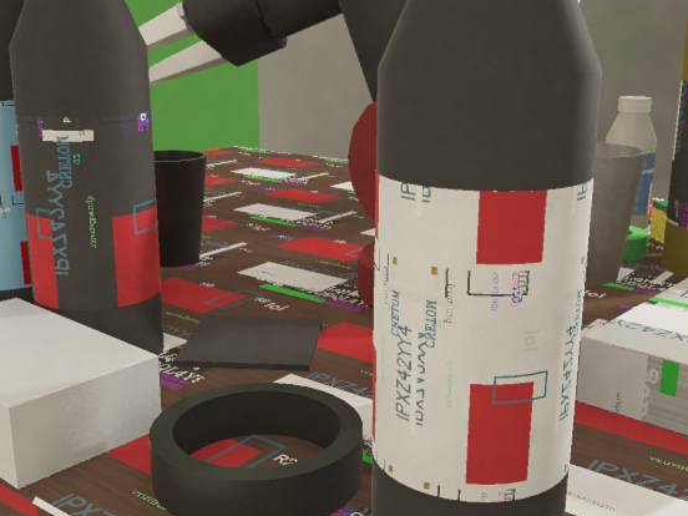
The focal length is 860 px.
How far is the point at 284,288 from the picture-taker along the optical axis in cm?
66.7

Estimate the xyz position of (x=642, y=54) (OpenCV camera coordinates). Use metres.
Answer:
(0.363, -0.248, 1.050)

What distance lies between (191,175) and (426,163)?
45.3 centimetres

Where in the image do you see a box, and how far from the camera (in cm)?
(39, 390), 38.5 cm

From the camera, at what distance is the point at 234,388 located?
43.0 centimetres

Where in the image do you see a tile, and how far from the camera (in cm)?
(252,343), 54.4 cm

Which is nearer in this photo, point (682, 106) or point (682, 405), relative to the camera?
point (682, 405)

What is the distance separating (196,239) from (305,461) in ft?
1.305

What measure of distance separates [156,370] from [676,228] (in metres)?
0.464

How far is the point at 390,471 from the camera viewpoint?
316 mm

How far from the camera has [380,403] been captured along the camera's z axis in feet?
1.039

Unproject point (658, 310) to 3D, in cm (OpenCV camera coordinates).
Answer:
(18.4, 3.1, 50.3)

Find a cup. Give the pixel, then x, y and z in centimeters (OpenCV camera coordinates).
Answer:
[180, 205], at (-13.4, -4.3, 70.4)

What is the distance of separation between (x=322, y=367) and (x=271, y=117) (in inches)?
38.29

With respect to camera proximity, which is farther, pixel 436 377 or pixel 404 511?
pixel 404 511

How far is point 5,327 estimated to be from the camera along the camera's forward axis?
464mm

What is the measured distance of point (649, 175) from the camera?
846 mm

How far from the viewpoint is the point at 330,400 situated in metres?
0.416

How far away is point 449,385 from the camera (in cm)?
29.1

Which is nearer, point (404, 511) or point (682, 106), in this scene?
point (404, 511)
